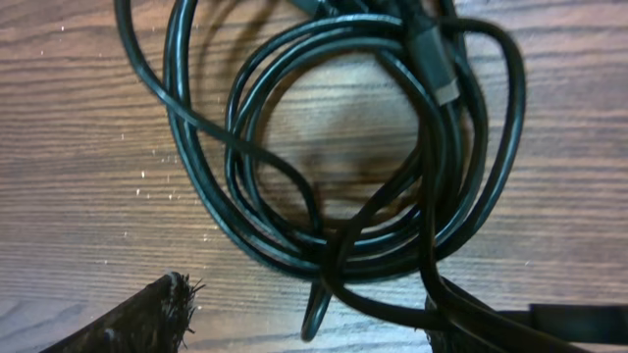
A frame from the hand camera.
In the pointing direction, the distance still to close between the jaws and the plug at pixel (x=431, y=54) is 0.050 meters.
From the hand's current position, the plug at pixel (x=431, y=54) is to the right.
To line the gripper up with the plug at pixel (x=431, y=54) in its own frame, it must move 0.063 meters up.
